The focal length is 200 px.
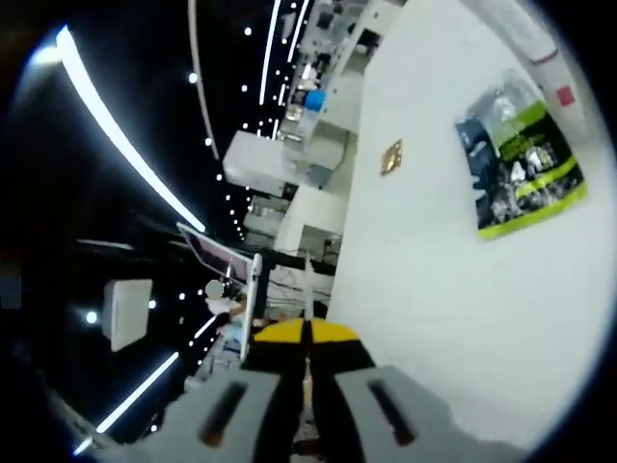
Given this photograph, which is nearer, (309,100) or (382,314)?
(382,314)

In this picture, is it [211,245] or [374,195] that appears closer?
[374,195]

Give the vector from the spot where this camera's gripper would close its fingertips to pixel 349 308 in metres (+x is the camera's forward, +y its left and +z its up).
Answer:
(0.218, -0.064, -0.089)

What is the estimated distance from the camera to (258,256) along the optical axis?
0.487 metres

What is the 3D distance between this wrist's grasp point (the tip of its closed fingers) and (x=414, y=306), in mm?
130

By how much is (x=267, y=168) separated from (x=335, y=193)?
5.807 ft

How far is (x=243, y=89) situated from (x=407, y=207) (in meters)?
4.991

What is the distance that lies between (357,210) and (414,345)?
12.73 inches

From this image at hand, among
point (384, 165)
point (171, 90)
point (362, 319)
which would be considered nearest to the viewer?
point (362, 319)

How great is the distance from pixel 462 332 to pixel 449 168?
177mm

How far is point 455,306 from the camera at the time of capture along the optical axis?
0.453 ft

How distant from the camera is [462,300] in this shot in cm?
13.3

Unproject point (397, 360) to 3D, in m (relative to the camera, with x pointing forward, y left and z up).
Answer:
(0.181, -0.103, -0.151)

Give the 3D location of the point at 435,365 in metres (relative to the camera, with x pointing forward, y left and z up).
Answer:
(0.129, -0.119, -0.127)

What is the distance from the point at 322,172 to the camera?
157.64 inches

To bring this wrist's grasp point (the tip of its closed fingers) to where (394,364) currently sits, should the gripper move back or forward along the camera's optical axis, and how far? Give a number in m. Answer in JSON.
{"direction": "forward", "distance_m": 0.054}

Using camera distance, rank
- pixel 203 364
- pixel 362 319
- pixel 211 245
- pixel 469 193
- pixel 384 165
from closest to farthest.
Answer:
pixel 469 193 → pixel 362 319 → pixel 384 165 → pixel 211 245 → pixel 203 364

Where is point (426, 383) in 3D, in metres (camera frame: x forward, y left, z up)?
(0.126, -0.114, -0.148)

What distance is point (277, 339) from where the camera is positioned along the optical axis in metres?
0.091

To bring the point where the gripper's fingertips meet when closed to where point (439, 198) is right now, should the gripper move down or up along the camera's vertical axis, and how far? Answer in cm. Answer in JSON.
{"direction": "up", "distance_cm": 9.2}

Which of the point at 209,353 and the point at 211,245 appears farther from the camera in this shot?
the point at 209,353

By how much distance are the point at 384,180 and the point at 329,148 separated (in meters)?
3.287

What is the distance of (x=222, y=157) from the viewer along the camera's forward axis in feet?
14.169

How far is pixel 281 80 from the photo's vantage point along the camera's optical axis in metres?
4.670

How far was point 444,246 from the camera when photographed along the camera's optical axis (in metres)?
0.175

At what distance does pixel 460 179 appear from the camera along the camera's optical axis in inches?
6.58

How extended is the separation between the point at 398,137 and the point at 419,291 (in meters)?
0.278
